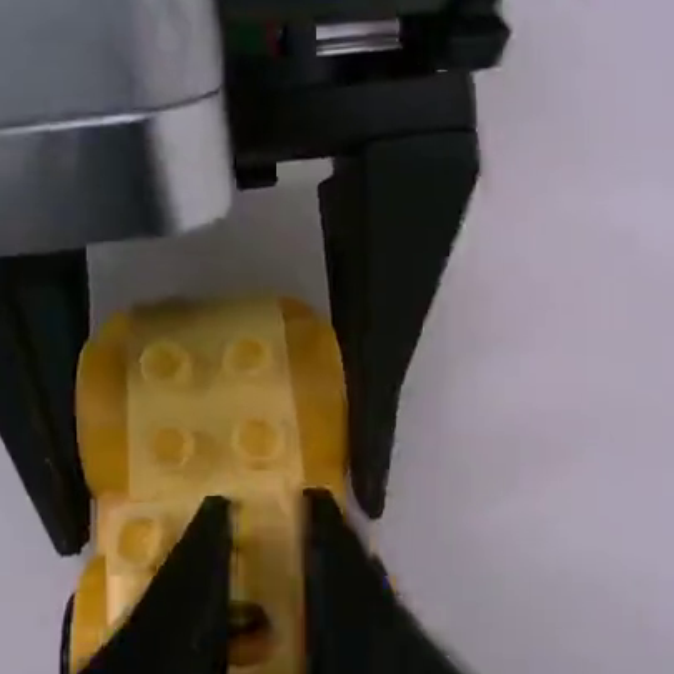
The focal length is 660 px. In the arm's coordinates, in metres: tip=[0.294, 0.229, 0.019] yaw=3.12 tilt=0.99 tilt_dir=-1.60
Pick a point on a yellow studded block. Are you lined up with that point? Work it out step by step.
Yellow studded block: pixel (208, 398)
Spot straight below the gripper: (269, 540)
Gap right in the image ≈ -0.010 m
Gap up in the image ≈ 0.023 m
Image right, in the arm's axes = (cos(yaw), sin(yaw)) = (cos(3.12), sin(3.12)) = (-1.000, 0.022)
Image up, in the arm's axes = (-sin(yaw), cos(yaw)) = (-0.022, -1.000)
Move = gap right × image right + gap up × image up = -0.010 × (-1.000, 0.022) + 0.023 × (-0.022, -1.000) = (0.009, -0.023) m
Target = tip + move = (0.294, 0.229) + (0.009, -0.023) = (0.303, 0.206) m
Distance to move = √(0.009² + (-0.023)²) = 0.025 m
Lined up (within 0.02 m)? 0.025 ≥ 0.02, so no
